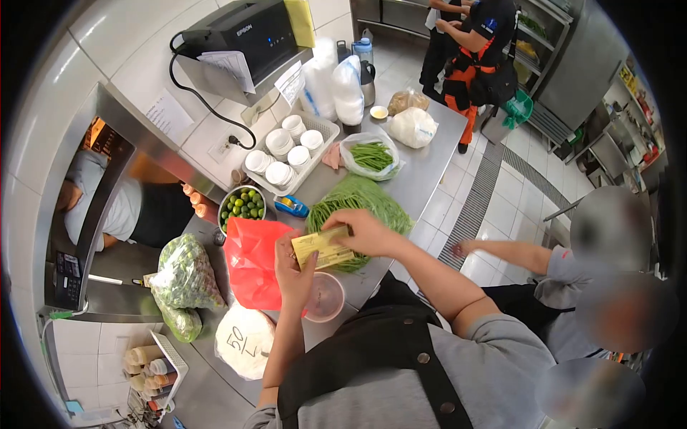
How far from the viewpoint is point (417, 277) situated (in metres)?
0.375

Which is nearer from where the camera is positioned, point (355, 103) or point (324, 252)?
point (324, 252)

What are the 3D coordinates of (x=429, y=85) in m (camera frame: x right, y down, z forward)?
(0.945, -1.412, 1.851)

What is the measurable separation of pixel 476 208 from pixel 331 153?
144.7 centimetres

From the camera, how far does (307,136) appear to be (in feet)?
2.340

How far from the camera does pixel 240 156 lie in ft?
2.258

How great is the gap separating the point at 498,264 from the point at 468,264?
0.271 m

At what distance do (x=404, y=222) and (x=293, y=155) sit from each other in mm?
420

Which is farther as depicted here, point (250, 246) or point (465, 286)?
point (250, 246)

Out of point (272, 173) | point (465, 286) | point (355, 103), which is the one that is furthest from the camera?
point (272, 173)

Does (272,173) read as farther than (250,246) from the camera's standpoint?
Yes

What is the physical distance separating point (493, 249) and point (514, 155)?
1944mm

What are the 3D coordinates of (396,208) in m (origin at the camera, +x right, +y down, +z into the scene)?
(0.168, -0.036, 0.628)

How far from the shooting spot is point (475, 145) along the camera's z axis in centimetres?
174.6

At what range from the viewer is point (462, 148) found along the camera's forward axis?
1699 mm

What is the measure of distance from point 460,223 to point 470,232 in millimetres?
110

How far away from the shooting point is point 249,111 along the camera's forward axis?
1.934ft

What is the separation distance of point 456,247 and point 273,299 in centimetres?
67.2

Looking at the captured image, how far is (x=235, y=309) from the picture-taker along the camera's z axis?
63.6 centimetres

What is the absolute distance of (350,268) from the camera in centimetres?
61.2

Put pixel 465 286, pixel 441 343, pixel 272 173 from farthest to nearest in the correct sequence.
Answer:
pixel 272 173, pixel 465 286, pixel 441 343

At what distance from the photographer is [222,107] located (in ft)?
1.680

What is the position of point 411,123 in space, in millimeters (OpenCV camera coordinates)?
(258, -347, 697)
